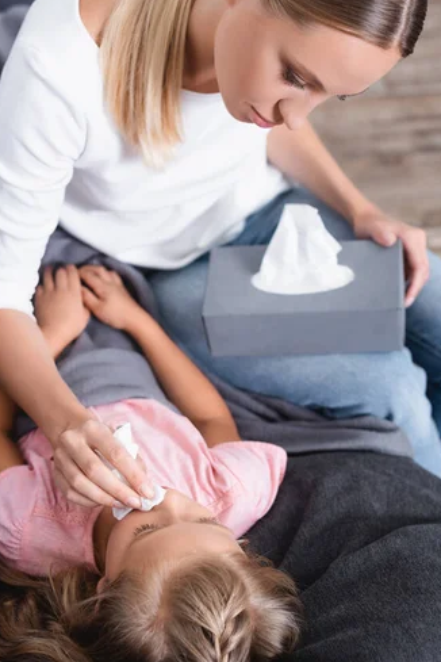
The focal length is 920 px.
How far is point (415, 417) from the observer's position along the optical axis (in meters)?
1.42

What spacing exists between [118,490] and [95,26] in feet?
2.01

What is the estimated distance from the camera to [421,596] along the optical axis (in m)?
0.99

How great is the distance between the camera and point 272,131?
1.61m

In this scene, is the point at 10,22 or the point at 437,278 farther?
the point at 10,22

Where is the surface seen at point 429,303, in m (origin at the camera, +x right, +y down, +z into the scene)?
(0.34, -0.04, 1.50)

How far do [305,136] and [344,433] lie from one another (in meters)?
0.56

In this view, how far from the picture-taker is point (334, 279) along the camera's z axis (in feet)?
4.51

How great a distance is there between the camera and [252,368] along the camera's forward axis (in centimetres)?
145

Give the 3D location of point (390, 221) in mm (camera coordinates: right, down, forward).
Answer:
(274, -177, 1497)

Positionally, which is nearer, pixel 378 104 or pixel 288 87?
pixel 288 87

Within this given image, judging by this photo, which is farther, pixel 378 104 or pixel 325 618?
pixel 378 104

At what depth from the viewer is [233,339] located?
136cm

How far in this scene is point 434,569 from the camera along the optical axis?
1.03m

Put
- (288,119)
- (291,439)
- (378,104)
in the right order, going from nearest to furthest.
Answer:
1. (288,119)
2. (291,439)
3. (378,104)

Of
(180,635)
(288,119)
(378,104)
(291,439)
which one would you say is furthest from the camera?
(378,104)

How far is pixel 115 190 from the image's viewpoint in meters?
1.39

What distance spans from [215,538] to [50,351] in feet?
1.40

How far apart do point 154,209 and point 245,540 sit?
0.56 m

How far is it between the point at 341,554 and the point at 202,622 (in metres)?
0.23

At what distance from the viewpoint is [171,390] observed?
1423 mm

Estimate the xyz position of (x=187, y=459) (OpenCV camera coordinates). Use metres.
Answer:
(-0.04, 0.17, 1.23)

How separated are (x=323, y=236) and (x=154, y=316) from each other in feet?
1.07
